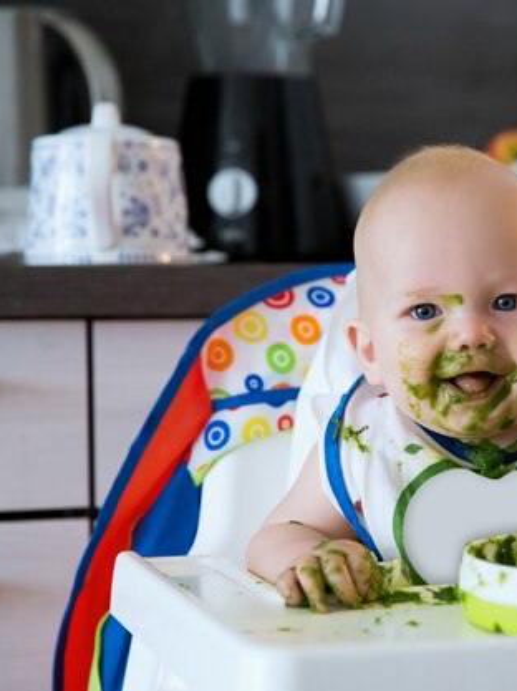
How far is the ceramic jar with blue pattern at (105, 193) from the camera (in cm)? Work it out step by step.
Edges: (28, 189), (185, 190)
Physical size ≈ 12.4 cm
Apparent size = √((185 - 28)² + (190 - 189)²) = 157 px
Focal length ≈ 2390 px
Distance from the camera = focal length · physical size / apparent size = 2390 · 12.4 / 157 = 188.8 cm
